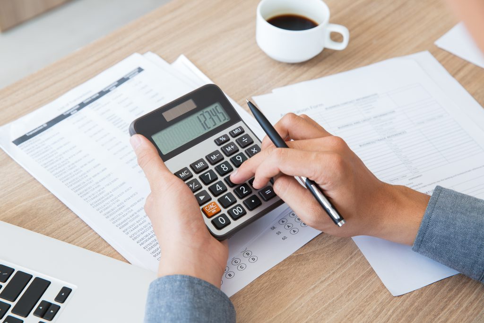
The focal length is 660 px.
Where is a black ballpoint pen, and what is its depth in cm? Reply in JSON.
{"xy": [304, 180], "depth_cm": 57.8}
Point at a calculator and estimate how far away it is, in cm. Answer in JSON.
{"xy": [209, 157], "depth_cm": 63.1}
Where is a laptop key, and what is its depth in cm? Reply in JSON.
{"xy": [30, 297], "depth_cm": 54.4}
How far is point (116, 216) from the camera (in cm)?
62.1
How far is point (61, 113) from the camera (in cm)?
69.3
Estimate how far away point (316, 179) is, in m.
0.567
